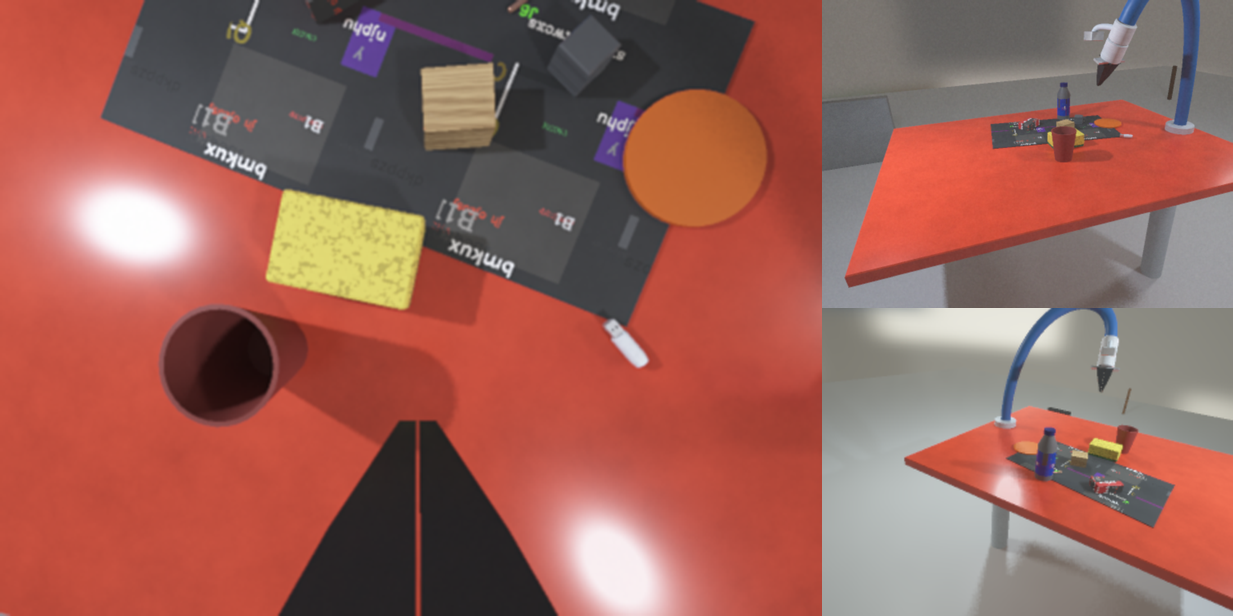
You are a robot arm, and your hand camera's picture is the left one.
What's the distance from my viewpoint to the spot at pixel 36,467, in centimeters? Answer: Roughly 32.4 centimeters from the viewpoint.
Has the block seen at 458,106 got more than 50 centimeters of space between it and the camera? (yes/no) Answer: no
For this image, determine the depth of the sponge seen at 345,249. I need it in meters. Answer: Roughly 0.267 meters from the viewpoint.
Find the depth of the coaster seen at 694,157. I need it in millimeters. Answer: I'd estimate 289 millimeters.
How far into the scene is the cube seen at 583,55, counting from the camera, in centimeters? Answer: I'd estimate 26.8 centimeters.
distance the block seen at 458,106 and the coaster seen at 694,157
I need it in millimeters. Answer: They're about 177 millimeters apart.
